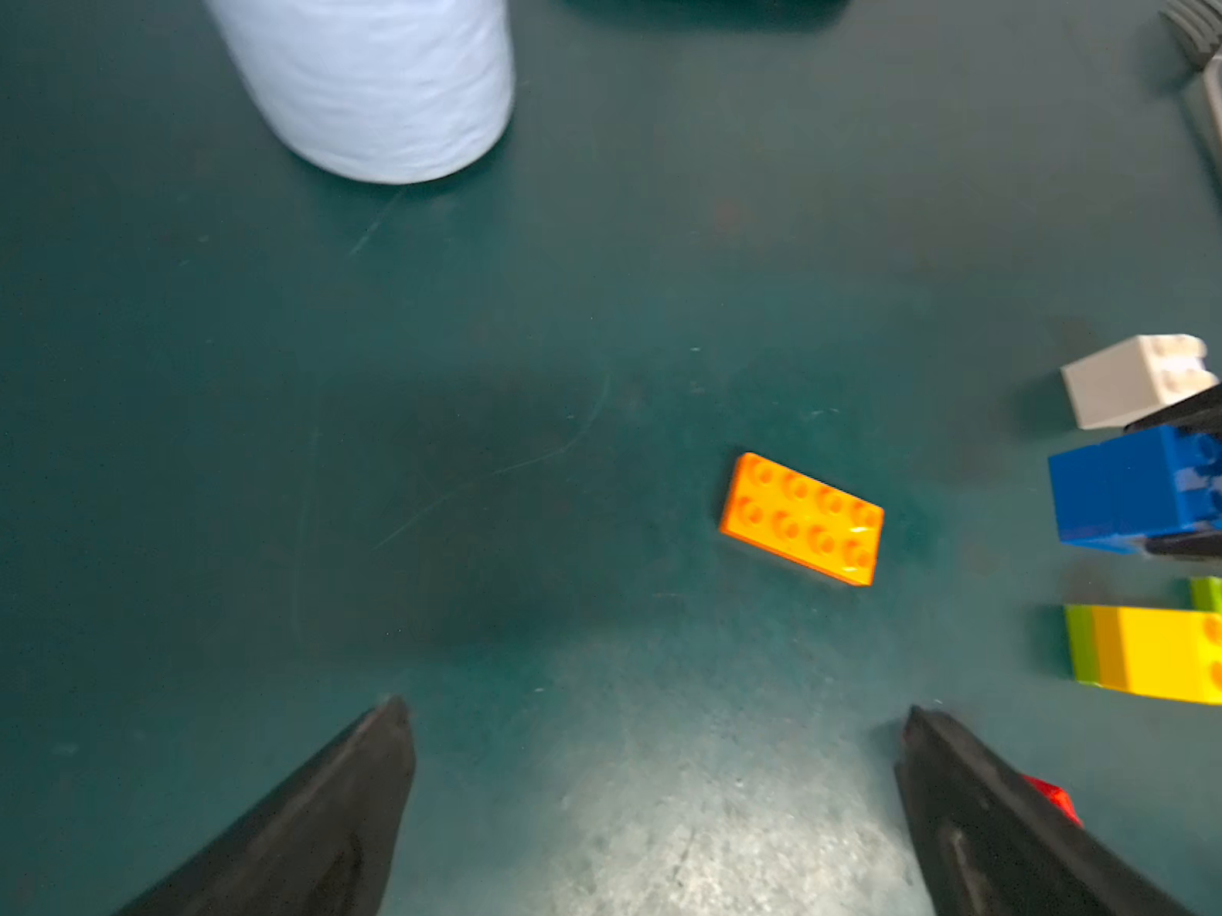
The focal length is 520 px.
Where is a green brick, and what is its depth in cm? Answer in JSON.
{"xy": [1080, 616], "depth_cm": 22.6}
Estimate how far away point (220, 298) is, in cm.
18.8
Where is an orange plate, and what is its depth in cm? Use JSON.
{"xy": [786, 513], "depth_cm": 20.9}
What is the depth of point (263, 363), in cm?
18.6
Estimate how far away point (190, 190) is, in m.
0.19
